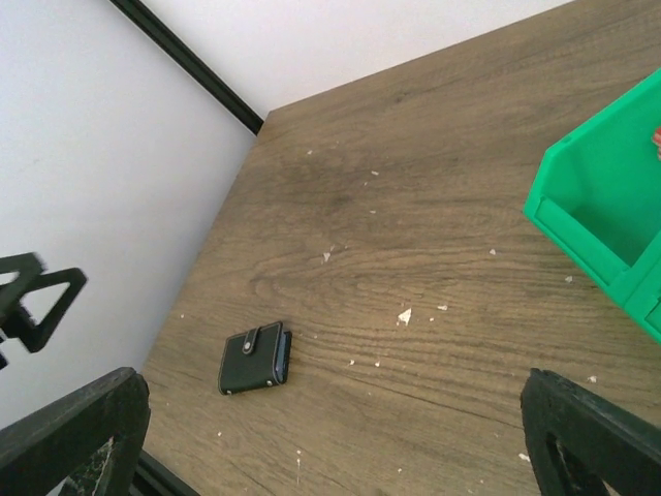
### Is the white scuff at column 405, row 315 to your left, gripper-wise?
no

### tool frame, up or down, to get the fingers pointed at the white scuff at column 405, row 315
down

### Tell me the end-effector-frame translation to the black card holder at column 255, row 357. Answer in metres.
left: 0.099 metres, down: 0.271 metres, forward: 0.332 metres

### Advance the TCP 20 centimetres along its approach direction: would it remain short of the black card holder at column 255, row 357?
yes

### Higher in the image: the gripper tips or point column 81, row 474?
the gripper tips

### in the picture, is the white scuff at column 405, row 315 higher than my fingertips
yes

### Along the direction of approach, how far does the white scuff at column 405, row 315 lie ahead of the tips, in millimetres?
289 millimetres

